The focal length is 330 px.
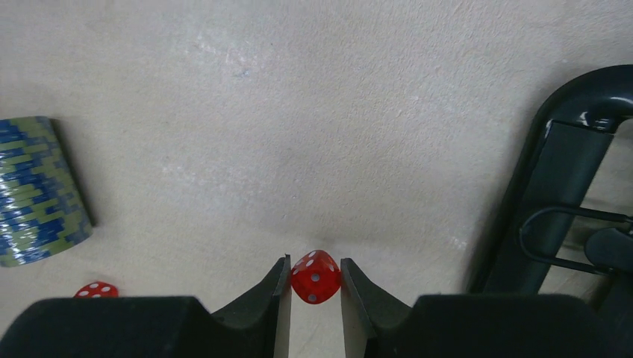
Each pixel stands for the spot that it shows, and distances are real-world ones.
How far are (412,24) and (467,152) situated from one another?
0.06 m

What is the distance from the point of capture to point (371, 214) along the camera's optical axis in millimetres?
166

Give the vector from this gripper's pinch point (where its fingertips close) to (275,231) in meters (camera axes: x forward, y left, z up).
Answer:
(0.029, 0.023, 0.010)

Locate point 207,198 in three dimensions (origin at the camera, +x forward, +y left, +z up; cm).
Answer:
(17.4, 6.2, -0.8)

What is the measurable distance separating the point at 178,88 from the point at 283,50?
0.06 meters

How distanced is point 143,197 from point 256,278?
0.254 feet

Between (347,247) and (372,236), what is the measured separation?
14 millimetres

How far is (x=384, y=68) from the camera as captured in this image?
0.14 metres

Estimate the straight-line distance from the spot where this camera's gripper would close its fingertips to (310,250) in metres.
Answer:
0.03

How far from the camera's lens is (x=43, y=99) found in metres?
0.17

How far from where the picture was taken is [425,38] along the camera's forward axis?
140 millimetres

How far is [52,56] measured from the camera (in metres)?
0.16

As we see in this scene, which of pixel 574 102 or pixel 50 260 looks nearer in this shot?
pixel 574 102

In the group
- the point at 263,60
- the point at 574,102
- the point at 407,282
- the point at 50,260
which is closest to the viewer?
the point at 574,102

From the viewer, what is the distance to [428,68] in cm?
14.3

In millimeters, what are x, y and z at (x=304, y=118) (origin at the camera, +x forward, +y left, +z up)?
(156, 9, 31)

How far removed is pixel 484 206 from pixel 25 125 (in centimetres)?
22.0

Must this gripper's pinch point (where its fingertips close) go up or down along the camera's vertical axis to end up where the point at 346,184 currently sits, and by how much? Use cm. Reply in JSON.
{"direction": "up", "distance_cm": 3.5}

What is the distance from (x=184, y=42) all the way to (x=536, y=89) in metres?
0.16

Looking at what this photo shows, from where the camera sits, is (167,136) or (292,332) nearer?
(167,136)

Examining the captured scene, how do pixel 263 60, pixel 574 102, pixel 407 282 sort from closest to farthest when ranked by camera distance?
pixel 574 102
pixel 263 60
pixel 407 282

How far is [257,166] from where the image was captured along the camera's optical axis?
166 mm

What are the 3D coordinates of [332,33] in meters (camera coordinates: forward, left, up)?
(0.143, -0.005, 0.066)

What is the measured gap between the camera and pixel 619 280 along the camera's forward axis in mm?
146

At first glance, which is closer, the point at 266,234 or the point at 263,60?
the point at 263,60

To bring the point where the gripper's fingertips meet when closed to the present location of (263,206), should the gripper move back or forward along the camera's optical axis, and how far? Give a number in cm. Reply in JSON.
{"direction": "forward", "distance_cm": 2.6}

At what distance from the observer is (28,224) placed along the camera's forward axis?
0.15 metres
